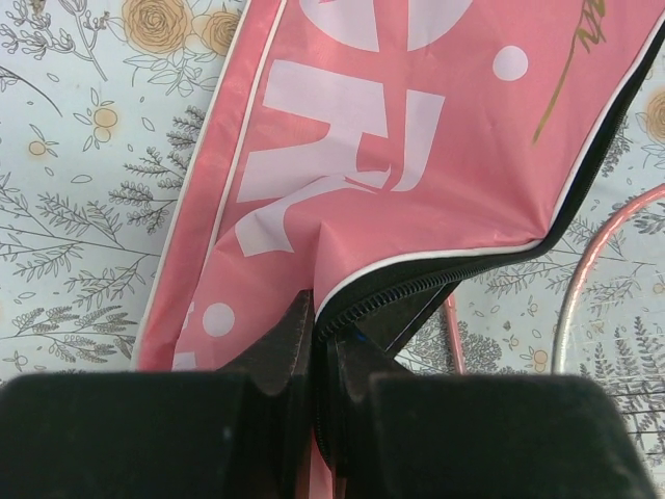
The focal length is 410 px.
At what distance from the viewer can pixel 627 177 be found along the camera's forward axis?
0.967 feet

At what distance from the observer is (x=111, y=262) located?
0.245m

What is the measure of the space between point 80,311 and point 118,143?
0.103 metres

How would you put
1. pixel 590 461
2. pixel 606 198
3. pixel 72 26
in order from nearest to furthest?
pixel 590 461 < pixel 72 26 < pixel 606 198

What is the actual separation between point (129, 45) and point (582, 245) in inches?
12.96

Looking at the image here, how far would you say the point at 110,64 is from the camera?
237mm

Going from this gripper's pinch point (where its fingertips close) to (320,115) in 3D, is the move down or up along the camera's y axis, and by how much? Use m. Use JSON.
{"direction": "up", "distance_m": 0.101}

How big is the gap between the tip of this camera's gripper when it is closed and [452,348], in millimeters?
165

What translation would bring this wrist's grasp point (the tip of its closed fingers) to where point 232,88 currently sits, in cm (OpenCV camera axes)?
(-5.3, -11.5, 9.1)

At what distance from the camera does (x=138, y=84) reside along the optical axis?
0.240 m

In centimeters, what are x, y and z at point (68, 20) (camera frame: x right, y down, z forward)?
(-14.8, -13.4, 23.2)

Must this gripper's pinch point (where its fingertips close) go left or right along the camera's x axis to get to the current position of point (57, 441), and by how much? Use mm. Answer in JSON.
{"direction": "left", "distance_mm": 19}

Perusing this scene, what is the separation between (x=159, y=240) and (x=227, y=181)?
56 millimetres

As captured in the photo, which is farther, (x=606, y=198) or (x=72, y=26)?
(x=606, y=198)

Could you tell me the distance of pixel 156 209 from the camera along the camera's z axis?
0.247 meters

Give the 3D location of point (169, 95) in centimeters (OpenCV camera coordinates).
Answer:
(-9.3, -9.5, 24.3)

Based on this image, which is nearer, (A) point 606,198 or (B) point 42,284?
(B) point 42,284

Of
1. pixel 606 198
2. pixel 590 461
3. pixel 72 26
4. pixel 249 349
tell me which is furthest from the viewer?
pixel 606 198

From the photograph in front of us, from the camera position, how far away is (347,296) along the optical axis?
114 mm

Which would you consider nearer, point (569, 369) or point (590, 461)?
point (590, 461)

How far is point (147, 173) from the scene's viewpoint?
0.803ft

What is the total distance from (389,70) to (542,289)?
0.610 ft

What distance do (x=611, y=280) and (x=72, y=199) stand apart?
37.1 cm

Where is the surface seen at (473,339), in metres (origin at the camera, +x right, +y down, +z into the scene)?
(0.105, 0.060, 0.285)

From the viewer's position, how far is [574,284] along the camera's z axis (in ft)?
0.966

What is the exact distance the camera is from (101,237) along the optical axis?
0.799ft
